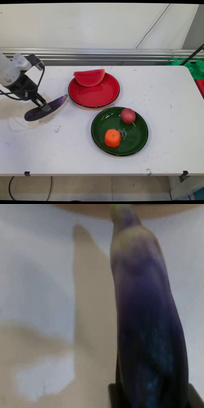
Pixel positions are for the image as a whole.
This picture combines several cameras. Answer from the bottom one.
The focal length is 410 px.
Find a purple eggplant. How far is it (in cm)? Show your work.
Pixel: (147, 315)
Opposite edges: (118, 335), (183, 331)
Size in pixels = √((183 - 118)² + (335 - 331)²) = 65 px
Physical size ≈ 2.5 cm
Depth = focal length × physical size / size in pixels = 410 × 2.5 / 65 = 15.8 cm
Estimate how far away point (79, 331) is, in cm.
24.7
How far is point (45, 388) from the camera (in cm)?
24.2
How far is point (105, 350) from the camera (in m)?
0.248
